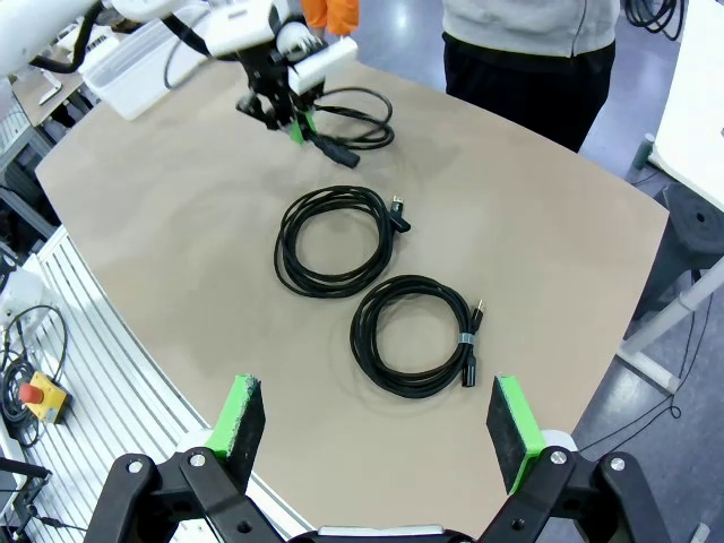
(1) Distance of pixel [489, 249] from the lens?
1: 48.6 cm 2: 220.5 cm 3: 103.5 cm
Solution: 1: 48.6 cm
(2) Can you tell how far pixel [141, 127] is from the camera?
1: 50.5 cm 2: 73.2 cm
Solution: 2: 73.2 cm
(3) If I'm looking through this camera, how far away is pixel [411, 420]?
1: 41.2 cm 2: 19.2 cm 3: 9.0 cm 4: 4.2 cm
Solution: 1: 41.2 cm
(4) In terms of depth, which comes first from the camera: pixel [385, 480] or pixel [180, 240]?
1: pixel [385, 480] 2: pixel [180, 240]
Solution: 1: pixel [385, 480]
